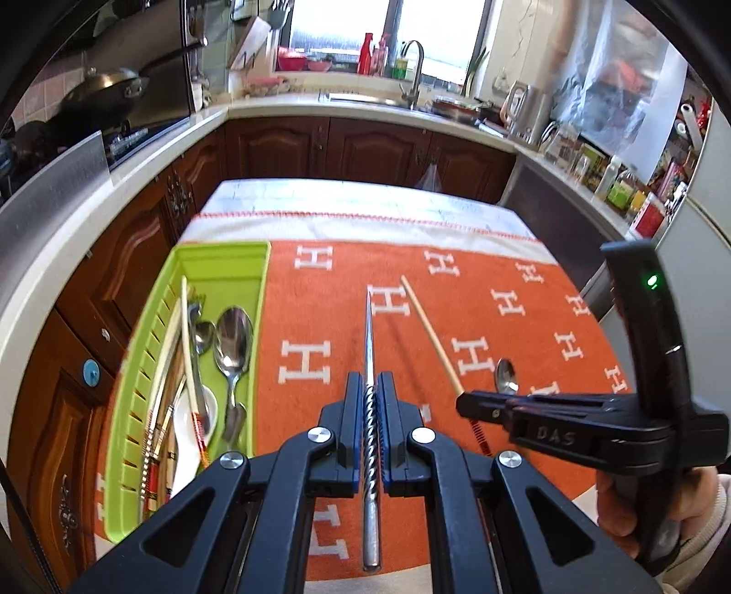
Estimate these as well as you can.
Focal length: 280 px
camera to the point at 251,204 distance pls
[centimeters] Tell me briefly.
Depth: 42.2 centimetres.
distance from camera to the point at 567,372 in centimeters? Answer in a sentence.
The camera is 28.5 centimetres from the point at 567,372.
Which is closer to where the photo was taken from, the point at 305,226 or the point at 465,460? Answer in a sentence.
The point at 465,460 is closer to the camera.
